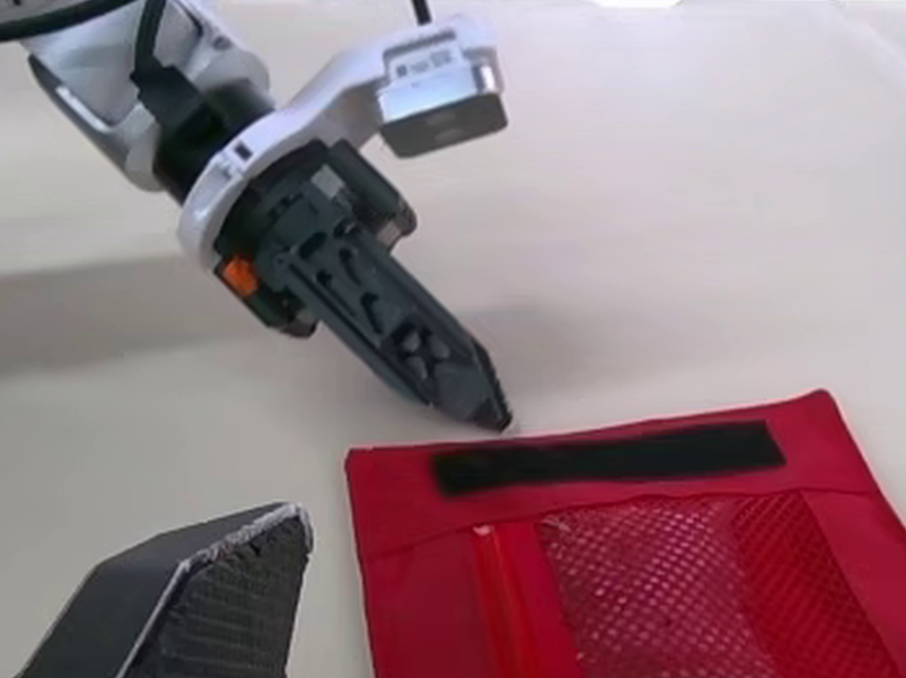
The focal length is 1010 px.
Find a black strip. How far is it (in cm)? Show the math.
Pixel: (741, 443)
Edges: (437, 478), (774, 444)
Apparent span = sqrt((774 - 437)**2 + (478 - 444)**2) = 339 px
Actual span ~ 12.0 cm
Depth = focal length * actual span / apparent span = 1010 * 12.0 / 339 = 35.8 cm
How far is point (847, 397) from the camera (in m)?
0.382
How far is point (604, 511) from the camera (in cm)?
32.4
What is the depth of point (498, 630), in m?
0.288
